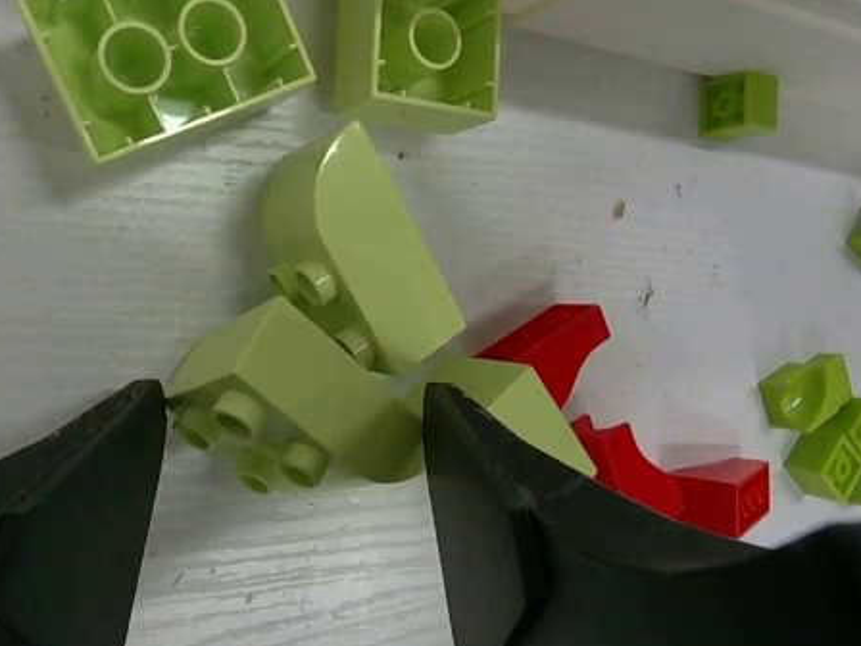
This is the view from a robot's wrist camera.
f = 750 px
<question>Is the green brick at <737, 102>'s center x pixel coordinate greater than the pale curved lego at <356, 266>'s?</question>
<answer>yes</answer>
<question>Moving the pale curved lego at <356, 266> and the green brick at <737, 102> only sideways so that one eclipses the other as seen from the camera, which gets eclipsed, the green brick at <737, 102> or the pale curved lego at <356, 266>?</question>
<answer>the green brick</answer>
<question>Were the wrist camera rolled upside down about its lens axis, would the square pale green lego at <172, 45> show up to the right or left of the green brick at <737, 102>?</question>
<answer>right</answer>
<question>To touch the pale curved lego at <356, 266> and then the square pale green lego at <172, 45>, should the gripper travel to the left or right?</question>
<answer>left</answer>
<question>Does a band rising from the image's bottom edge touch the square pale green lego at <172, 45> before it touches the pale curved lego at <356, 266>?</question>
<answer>no</answer>
